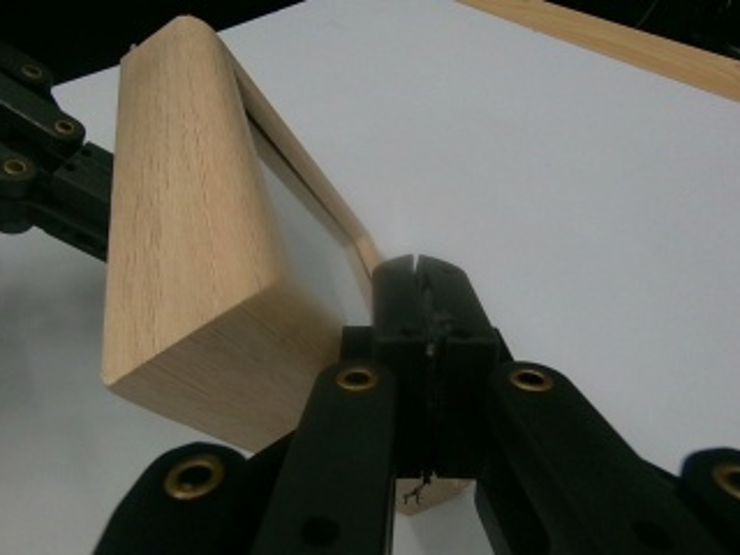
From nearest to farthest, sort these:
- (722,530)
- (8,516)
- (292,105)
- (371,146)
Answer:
(722,530) < (8,516) < (371,146) < (292,105)

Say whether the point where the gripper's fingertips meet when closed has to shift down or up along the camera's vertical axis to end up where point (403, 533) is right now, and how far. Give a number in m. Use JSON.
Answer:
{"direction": "down", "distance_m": 0.075}

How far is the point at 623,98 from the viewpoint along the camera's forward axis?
1.050ft

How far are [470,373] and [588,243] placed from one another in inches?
7.24

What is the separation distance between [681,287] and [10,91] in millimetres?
255

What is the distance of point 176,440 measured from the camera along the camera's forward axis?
0.186 m

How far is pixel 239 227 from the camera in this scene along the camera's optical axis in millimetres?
75

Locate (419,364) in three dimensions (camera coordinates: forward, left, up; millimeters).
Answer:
(78, -8, -13)

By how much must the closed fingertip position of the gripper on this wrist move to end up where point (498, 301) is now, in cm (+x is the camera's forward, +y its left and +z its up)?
(10.6, -4.8, -0.4)

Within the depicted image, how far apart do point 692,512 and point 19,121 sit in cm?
17.5

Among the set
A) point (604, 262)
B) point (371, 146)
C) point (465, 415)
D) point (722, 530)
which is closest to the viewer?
point (722, 530)

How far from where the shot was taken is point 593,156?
0.923 ft

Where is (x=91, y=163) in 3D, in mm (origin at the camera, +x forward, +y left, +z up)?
(148, 83, 34)

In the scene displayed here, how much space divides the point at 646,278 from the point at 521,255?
0.176ft

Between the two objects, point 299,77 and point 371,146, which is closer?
point 371,146

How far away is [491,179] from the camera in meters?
0.275

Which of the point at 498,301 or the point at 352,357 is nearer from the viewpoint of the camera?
the point at 352,357

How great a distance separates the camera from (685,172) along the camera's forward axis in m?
0.266

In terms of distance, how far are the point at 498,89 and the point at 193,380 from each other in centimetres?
32.3

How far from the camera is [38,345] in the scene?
221 millimetres

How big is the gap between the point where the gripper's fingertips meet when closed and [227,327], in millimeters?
52

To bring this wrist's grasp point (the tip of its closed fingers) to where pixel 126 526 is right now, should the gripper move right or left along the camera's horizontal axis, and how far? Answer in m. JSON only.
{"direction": "left", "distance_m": 0.031}

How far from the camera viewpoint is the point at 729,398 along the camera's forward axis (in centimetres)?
18.1

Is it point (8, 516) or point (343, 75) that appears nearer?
point (8, 516)

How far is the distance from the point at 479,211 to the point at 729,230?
0.115 meters

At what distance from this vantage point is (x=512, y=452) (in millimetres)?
64

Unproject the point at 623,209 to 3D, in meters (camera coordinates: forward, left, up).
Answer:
(0.251, -0.126, 0.034)
